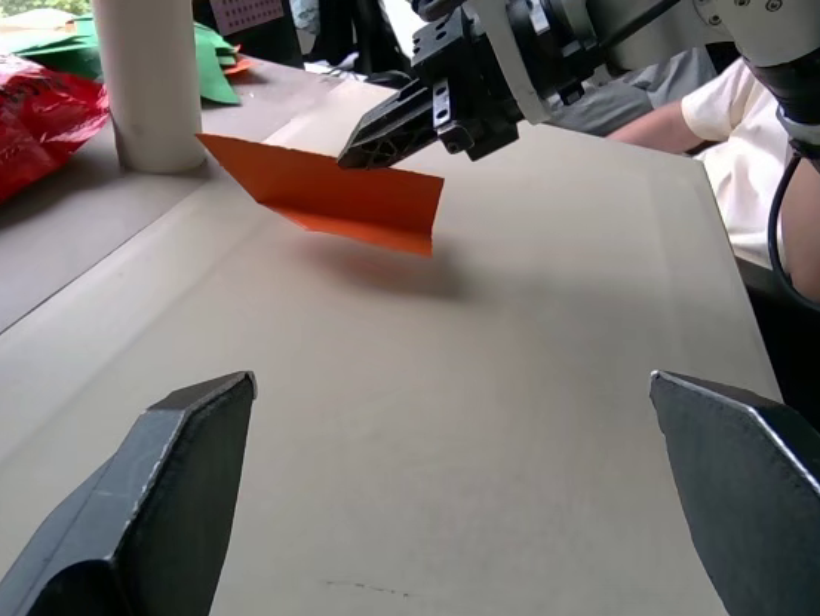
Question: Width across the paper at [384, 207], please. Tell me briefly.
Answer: 50 millimeters wide.

